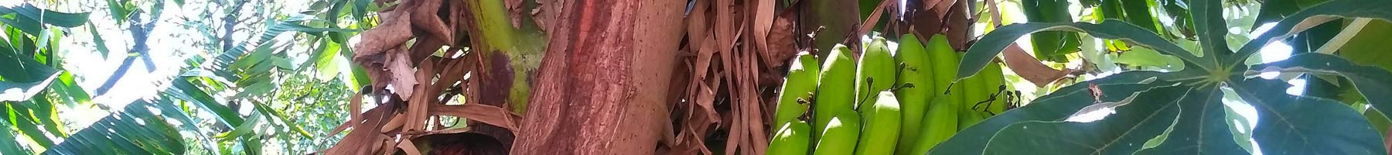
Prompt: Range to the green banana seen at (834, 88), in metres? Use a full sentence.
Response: The camera sees the green banana seen at (834, 88) at a depth of 1.69 m.

